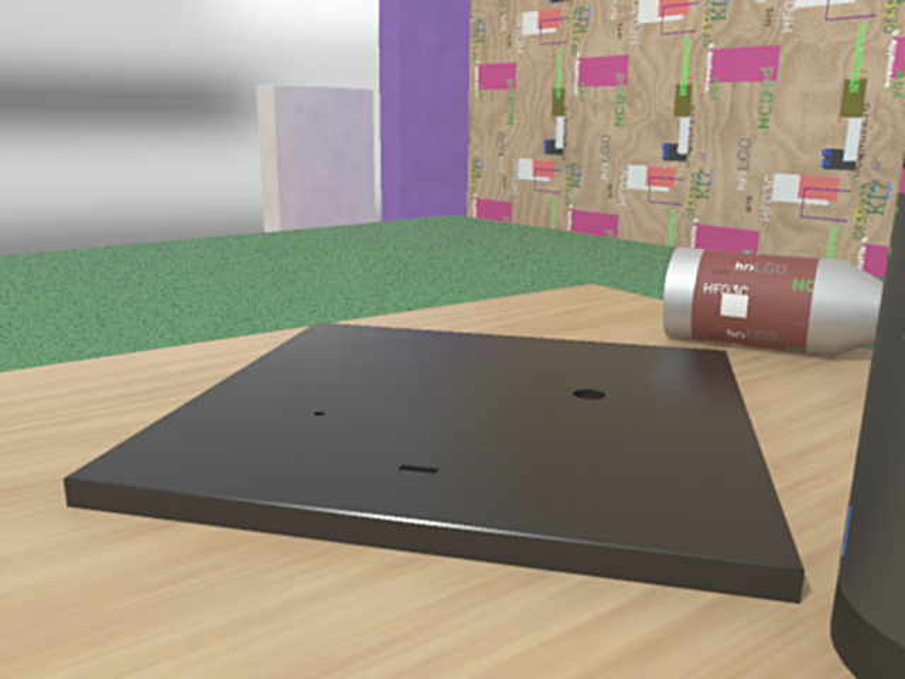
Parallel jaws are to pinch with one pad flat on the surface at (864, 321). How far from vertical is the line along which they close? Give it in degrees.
87 degrees
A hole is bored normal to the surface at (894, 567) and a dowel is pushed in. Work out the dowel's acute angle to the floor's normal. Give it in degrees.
90 degrees
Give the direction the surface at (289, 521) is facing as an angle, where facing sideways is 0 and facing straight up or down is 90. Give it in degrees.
0 degrees
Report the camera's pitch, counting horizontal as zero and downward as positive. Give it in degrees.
16 degrees
